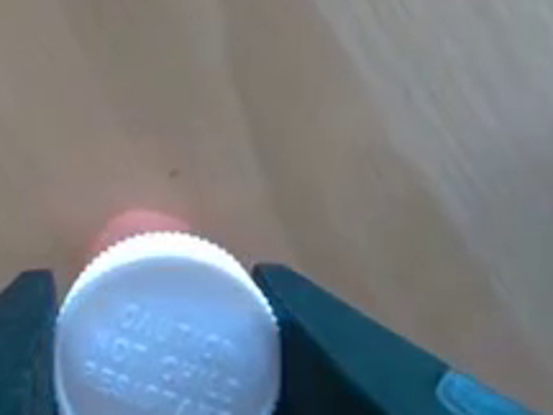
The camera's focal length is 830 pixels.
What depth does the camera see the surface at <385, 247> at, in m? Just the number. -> 0.162
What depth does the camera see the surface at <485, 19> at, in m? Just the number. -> 0.161
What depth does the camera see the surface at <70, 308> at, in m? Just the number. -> 0.089
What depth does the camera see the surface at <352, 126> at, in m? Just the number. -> 0.158
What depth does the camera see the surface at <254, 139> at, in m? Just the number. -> 0.154
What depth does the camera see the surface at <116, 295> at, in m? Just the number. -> 0.090
